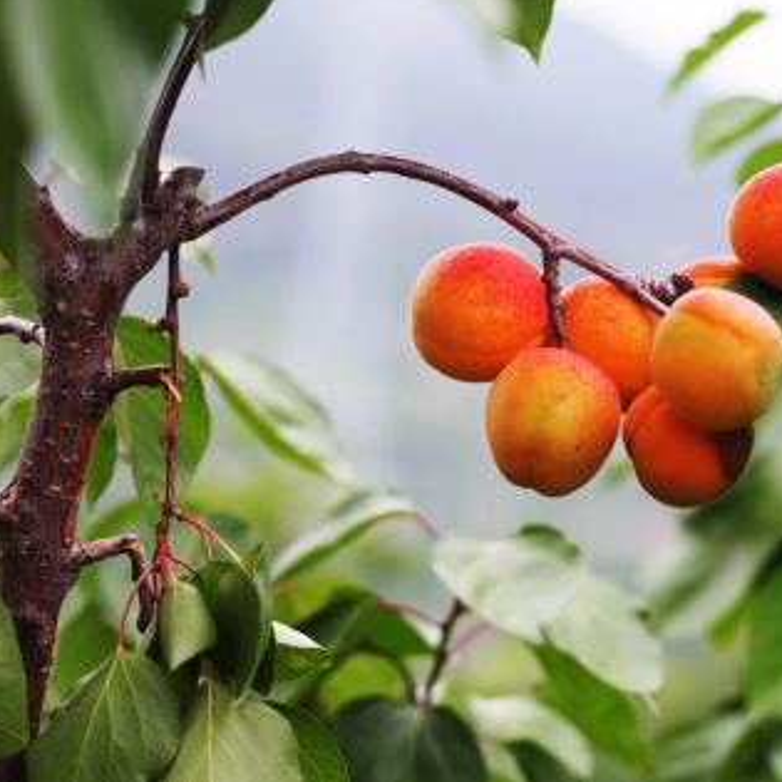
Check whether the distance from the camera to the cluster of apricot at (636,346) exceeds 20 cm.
yep
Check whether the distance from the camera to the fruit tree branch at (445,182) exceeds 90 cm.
nope
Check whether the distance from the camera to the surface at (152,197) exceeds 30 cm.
yep
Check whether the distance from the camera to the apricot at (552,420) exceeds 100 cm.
nope
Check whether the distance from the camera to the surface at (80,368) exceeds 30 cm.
yep
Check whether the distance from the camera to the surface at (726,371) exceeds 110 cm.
nope
